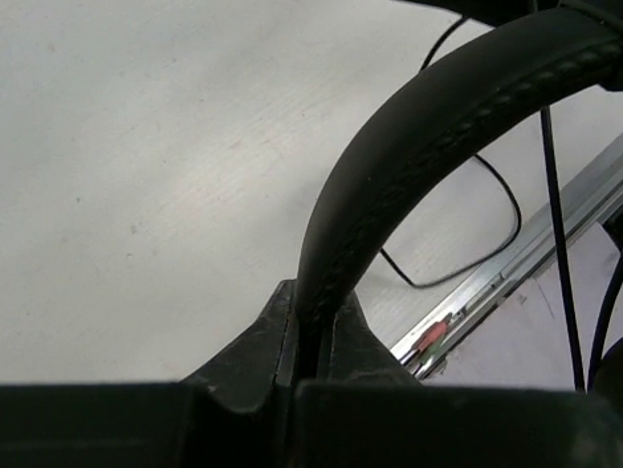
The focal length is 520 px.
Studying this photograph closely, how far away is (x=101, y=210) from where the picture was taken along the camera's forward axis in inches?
15.73

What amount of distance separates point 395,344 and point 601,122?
301 millimetres

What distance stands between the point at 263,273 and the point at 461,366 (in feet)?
0.618

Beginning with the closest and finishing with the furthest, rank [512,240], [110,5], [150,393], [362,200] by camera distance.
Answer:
[150,393] → [362,200] → [110,5] → [512,240]

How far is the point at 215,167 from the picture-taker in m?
0.419

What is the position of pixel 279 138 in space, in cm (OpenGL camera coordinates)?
(-2.6, 7.8, -43.1)

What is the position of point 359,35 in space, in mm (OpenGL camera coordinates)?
(43, 174, -453)

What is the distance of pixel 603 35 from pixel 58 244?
38.8 centimetres

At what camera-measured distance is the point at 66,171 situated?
39.7cm

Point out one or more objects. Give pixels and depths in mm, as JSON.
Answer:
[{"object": "headband", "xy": [456, 88], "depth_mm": 95}, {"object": "metal edge rail", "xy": [582, 195], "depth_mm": 474}]

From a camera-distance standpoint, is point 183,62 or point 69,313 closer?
point 69,313

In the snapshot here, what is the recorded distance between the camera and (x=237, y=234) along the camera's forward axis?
1.370 ft

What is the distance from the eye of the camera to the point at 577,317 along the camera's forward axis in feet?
1.530

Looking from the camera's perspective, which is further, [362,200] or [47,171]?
[47,171]

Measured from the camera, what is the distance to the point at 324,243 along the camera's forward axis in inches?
4.18

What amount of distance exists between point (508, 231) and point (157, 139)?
0.312 m

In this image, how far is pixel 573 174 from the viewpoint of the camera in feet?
1.584

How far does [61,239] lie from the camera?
393mm
